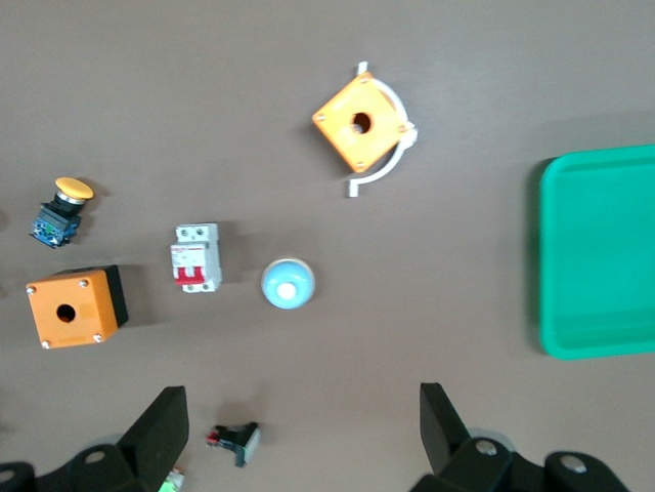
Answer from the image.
<question>How deep is the white curved clip relative to the fingertips, in the gripper's pointing direction? Answer in a sentence.</question>
<answer>The remaining forward travel before the fingers are even with the white curved clip is 31.7 cm.</answer>
<question>How deep is the circuit breaker @ (194, 253) relative to the fingertips, in the gripper's pointing direction? Answer in a sentence.</question>
<answer>The remaining forward travel before the fingers are even with the circuit breaker @ (194, 253) is 27.2 cm.</answer>
<question>State the up/down offset of the white curved clip from the gripper's pointing line in the gripper's own frame. Answer in a sentence.</question>
<answer>In the tool frame, the up-or-down offset from the tool line to the white curved clip is 11.9 cm up.</answer>
<question>Left of the end effector or right of it, where's the white curved clip? Answer in a sentence.</question>
<answer>With respect to the fingers, the white curved clip is located on the right.</answer>
<question>Exercise: find the lateral displacement from the fingertips to the circuit breaker @ (194, 253). Answer in a sentence.</question>
<answer>The lateral move that lines the hand up with the circuit breaker @ (194, 253) is 13.3 cm left.</answer>
